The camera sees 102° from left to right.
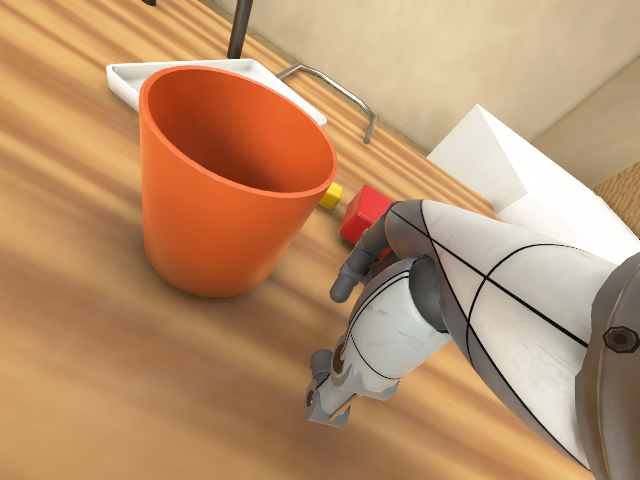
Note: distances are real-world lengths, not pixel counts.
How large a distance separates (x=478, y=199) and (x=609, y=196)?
2.951ft

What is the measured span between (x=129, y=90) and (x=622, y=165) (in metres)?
2.808

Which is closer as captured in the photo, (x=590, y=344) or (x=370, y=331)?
(x=590, y=344)

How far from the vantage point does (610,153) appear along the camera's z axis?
6.337ft

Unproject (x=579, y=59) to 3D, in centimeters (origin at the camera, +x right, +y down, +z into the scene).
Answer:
(225.8, -157.0, 225.2)

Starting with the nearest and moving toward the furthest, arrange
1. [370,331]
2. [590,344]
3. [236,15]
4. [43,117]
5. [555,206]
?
1. [590,344]
2. [370,331]
3. [43,117]
4. [236,15]
5. [555,206]

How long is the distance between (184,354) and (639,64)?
362.1cm

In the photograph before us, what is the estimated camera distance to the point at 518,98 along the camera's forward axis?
8.327 feet

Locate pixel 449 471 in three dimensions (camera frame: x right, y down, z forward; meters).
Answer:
(0.096, 0.171, 0.192)

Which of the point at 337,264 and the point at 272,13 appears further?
the point at 272,13

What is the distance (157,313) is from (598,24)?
353.0 centimetres

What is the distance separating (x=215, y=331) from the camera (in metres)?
0.173

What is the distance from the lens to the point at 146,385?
0.465 ft

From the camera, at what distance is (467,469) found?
0.653 feet

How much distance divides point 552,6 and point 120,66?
128.44 inches

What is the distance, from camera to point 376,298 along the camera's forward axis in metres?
0.089

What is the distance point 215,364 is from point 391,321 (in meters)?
0.129

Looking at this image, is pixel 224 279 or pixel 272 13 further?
pixel 272 13

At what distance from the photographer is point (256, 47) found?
1.571 ft

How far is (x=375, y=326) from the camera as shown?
88 millimetres

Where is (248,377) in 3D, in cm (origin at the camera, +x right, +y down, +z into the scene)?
(-4.6, 8.8, 16.6)

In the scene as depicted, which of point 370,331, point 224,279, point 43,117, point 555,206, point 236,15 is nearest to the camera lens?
point 370,331

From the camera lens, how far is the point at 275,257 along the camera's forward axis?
170mm
